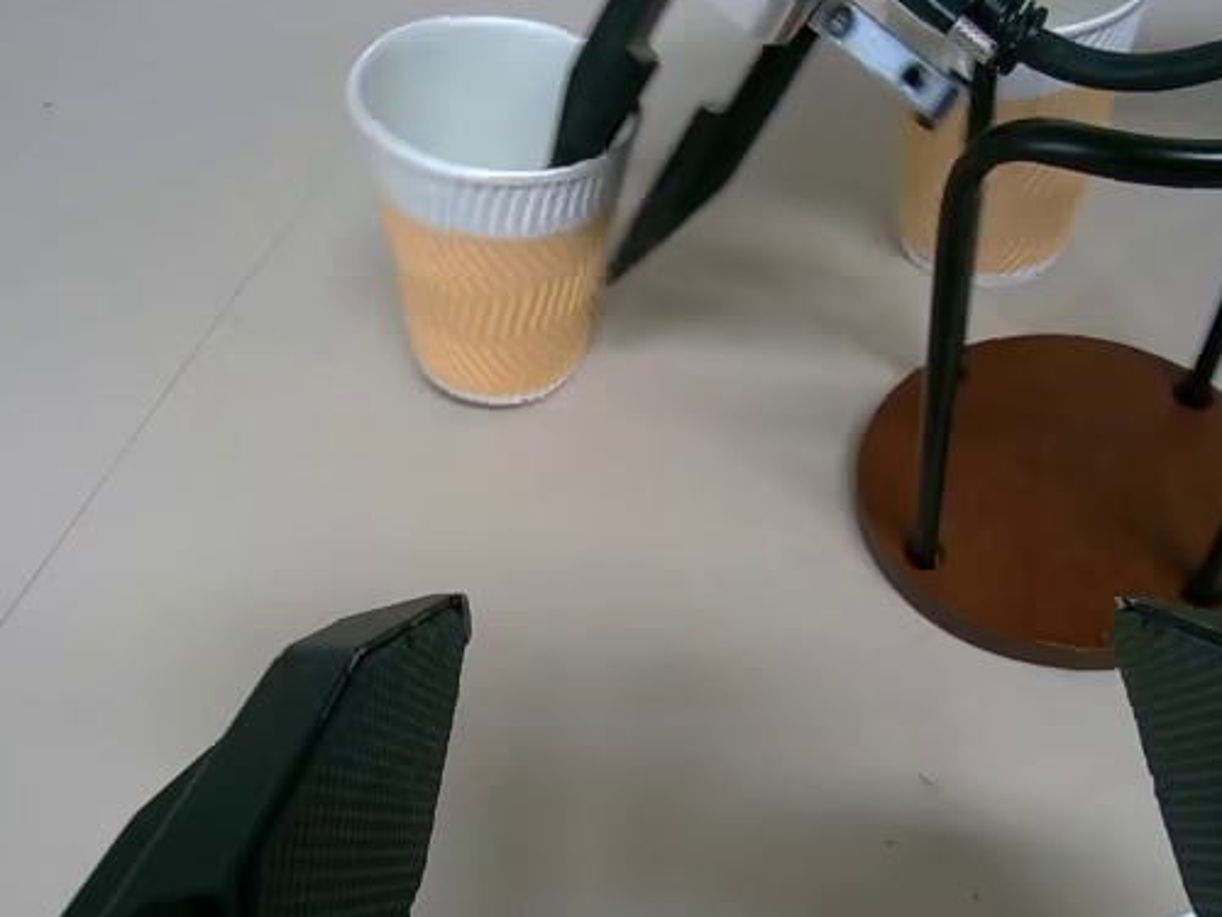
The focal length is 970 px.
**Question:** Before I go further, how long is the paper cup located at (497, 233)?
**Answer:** 10.3 cm

